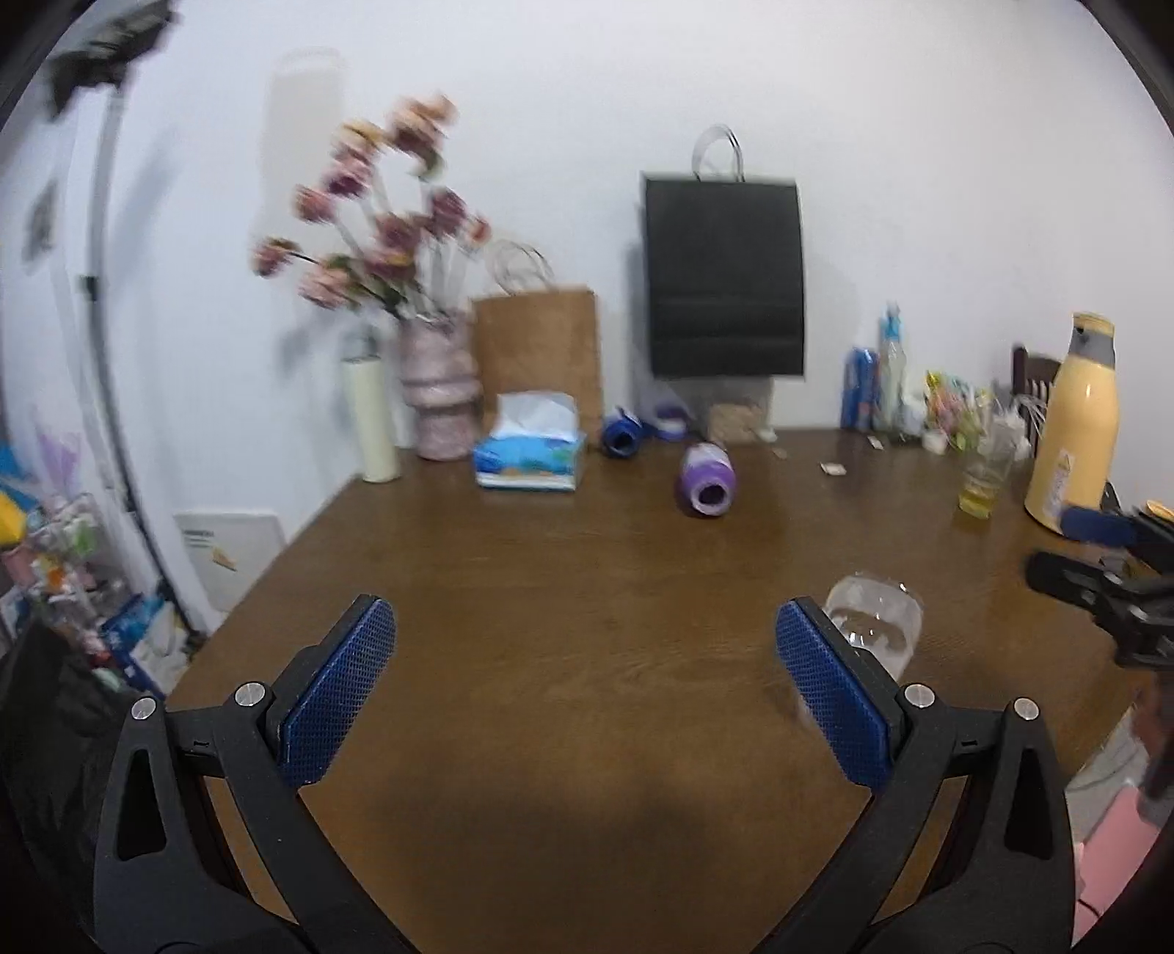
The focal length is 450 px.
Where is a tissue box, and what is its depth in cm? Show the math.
Location: (519, 461)
Opposite edges: (473, 462), (581, 462)
Size in pixels = 581 - 473 = 108 px
True size ~ 14.4 cm
Distance = focal length * true size / size in pixels = 450 * 14.4 / 108 = 60.0 cm
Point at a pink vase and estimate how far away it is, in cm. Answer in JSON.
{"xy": [438, 369], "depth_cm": 65.8}
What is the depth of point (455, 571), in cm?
42.5
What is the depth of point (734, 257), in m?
0.604
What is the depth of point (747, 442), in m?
0.746
